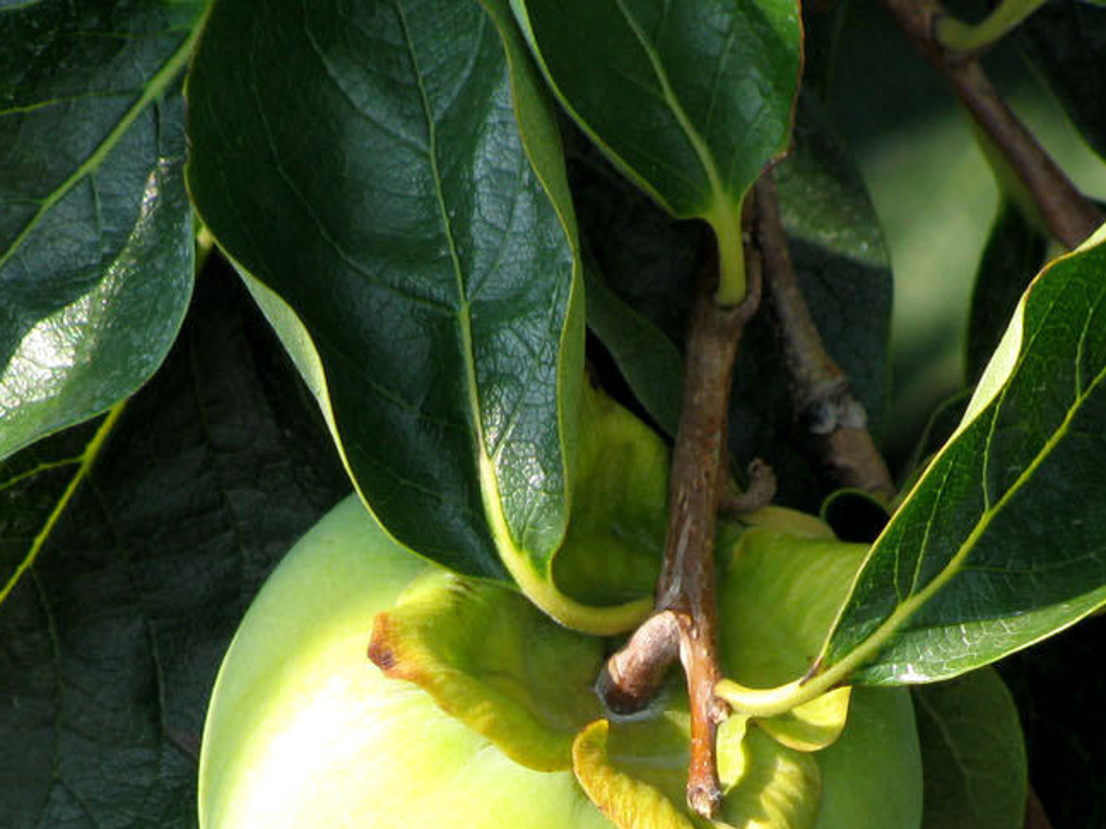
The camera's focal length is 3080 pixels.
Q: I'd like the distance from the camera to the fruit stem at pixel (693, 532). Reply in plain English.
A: The camera sees the fruit stem at pixel (693, 532) at a depth of 27.1 cm.
